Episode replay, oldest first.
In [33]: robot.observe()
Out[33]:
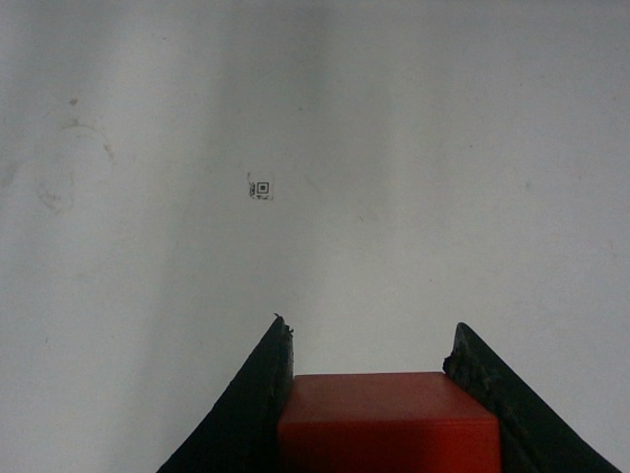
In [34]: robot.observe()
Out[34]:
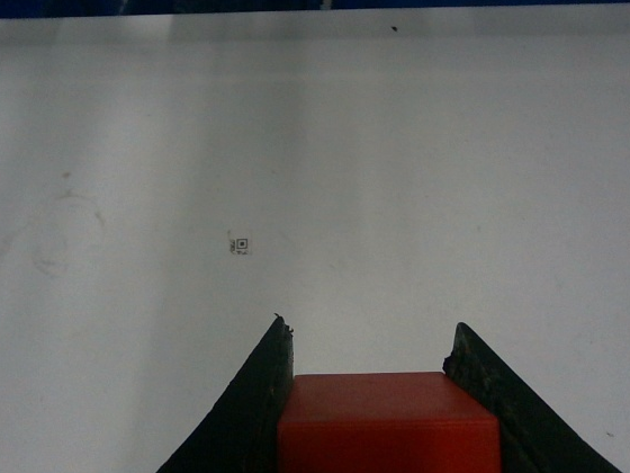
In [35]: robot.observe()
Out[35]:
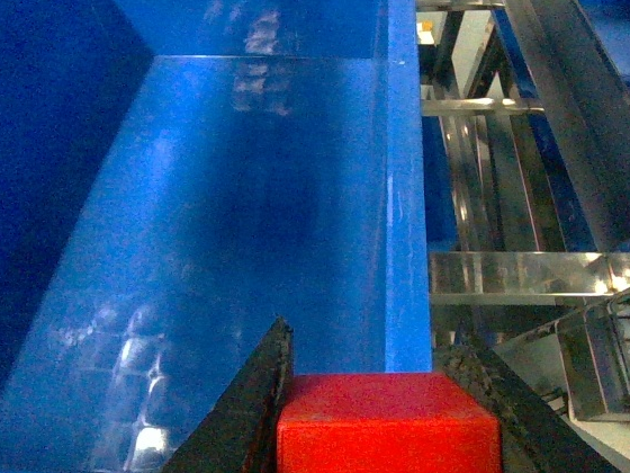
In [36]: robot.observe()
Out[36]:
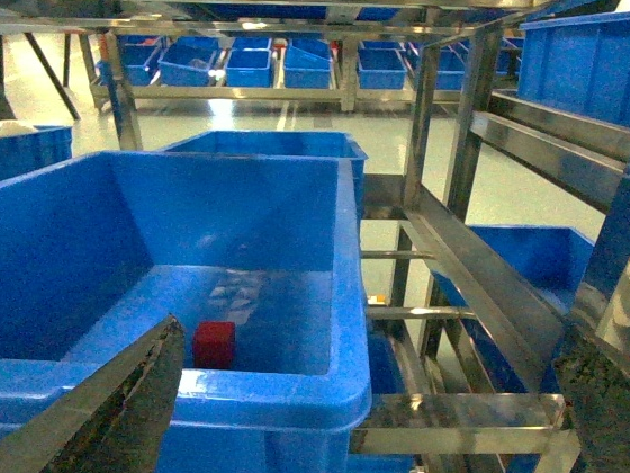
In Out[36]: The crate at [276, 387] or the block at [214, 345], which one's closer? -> crate
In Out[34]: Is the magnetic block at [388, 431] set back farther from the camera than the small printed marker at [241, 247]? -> No
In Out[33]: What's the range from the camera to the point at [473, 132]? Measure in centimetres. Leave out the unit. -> 29.0
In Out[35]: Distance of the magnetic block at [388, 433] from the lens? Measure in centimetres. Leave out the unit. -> 6.7
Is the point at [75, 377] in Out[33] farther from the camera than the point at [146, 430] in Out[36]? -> Yes
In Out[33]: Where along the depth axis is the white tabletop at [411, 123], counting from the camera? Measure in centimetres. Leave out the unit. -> 29.5
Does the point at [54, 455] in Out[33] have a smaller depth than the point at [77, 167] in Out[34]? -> Yes
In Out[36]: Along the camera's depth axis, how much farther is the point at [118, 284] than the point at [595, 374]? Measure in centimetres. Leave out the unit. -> 53.3
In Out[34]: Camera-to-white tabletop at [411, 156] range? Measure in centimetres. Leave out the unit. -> 33.6
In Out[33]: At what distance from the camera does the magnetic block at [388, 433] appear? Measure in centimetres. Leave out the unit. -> 6.9
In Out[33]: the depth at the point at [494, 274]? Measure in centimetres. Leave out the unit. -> 26.5
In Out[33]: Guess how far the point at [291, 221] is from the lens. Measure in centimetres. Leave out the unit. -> 28.4
